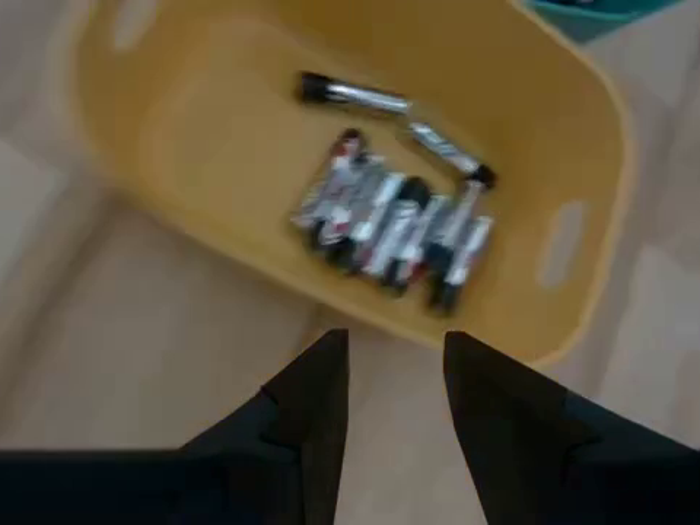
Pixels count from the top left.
Estimate how far from the lens pixel (31,190) is. Use cm. Answer in JSON.
Answer:
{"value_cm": 14.7}
Pixel (410,162): less than 29 cm from camera? Answer in JSON.
Answer:
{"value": true}
Looking at this photo, what's the depth of pixel (384,423)? Use cm. Answer in JSON.
Answer:
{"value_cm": 17.9}
Range to pixel (608,98)? Use cm. Answer in JSON.
Answer:
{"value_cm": 15.3}
From the camera, how far is pixel (655,266)? Use cm. Answer in JSON.
Answer:
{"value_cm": 23.7}
